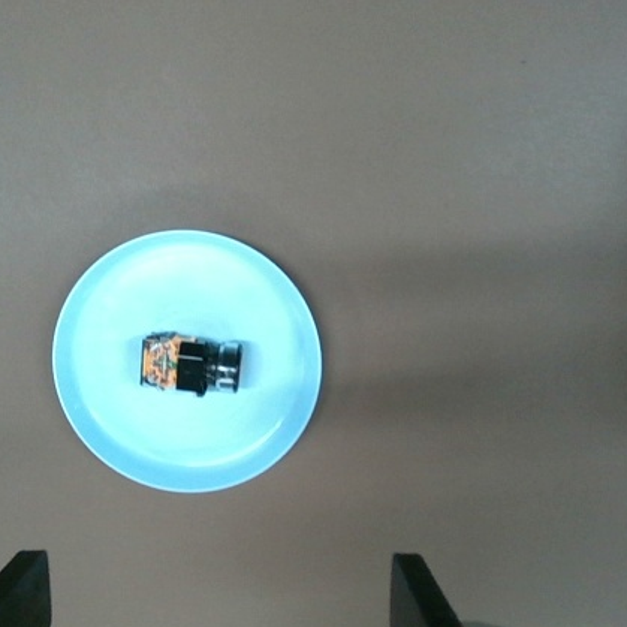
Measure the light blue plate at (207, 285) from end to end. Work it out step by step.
Real size ≈ 18.5 cm
Endpoints: (53, 361), (320, 361)
Apparent size = 320 - 53 = 267 px
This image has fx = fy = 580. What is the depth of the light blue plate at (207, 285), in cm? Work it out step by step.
Depth = focal length × real size / apparent size = 580 × 18.5 / 267 = 40.2 cm
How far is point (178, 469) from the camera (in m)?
0.430
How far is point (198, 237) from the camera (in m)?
0.384
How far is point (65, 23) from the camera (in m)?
0.369
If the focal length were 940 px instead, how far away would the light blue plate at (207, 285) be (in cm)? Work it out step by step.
Depth = focal length × real size / apparent size = 940 × 18.5 / 267 = 65.1 cm
